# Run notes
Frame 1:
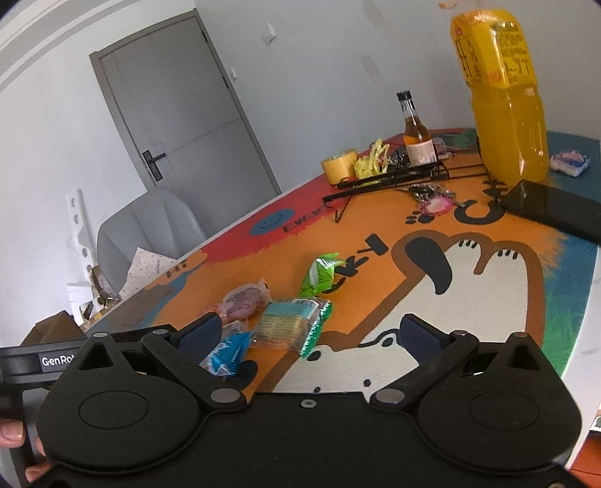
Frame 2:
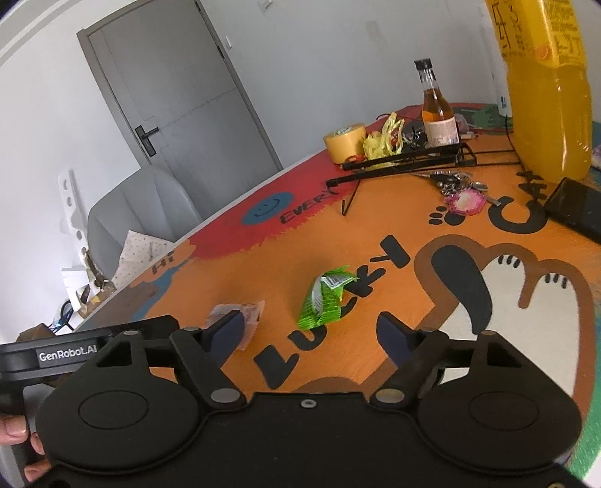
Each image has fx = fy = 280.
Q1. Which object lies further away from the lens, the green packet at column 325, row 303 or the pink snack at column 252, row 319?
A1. the pink snack

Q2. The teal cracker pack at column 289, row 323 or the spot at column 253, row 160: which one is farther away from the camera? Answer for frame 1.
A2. the spot at column 253, row 160

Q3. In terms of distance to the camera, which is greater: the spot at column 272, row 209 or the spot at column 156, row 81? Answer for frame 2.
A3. the spot at column 156, row 81

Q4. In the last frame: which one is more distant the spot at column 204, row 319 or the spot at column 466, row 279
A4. the spot at column 204, row 319

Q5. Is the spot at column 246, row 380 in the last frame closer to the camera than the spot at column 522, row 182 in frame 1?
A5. yes

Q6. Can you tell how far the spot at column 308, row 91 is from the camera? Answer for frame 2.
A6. ~114.4 centimetres

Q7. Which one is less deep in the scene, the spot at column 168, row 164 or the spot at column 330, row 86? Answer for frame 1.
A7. the spot at column 330, row 86

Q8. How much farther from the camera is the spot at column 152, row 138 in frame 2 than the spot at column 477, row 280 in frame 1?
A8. 131.7 centimetres

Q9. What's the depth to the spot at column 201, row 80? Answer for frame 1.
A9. ~164.7 centimetres

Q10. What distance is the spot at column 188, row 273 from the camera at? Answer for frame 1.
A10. ~48.6 centimetres

